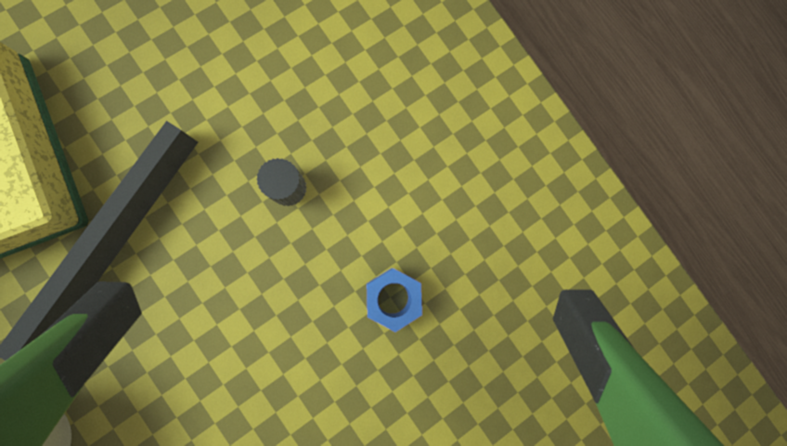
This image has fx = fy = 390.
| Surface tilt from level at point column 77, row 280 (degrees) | 89 deg |
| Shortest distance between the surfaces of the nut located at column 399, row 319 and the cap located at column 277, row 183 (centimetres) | 5 cm |
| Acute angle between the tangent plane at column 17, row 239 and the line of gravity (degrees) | 1 deg |
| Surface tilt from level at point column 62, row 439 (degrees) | 73 deg |
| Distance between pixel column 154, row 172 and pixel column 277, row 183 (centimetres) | 6 cm |
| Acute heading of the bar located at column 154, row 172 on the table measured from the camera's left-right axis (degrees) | 58 deg |
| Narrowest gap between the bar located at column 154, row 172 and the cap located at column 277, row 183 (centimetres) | 4 cm |
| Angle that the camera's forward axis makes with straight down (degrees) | 7 deg |
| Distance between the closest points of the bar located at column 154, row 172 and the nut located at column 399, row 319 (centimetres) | 11 cm |
